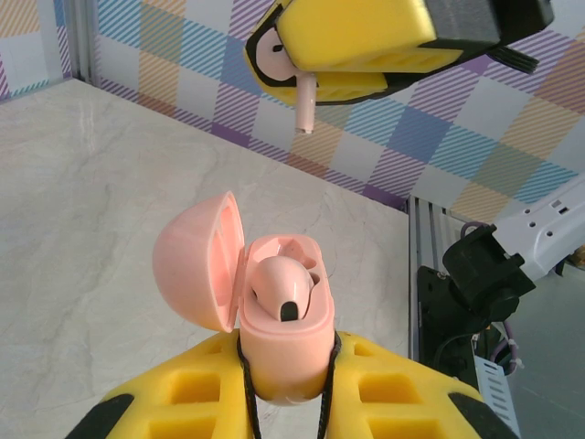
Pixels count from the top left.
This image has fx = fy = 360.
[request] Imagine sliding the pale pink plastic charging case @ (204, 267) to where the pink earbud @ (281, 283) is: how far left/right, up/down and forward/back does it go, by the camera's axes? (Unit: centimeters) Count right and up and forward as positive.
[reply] (+1.6, -0.2, -0.6)
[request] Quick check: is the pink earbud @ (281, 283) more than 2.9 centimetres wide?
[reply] no
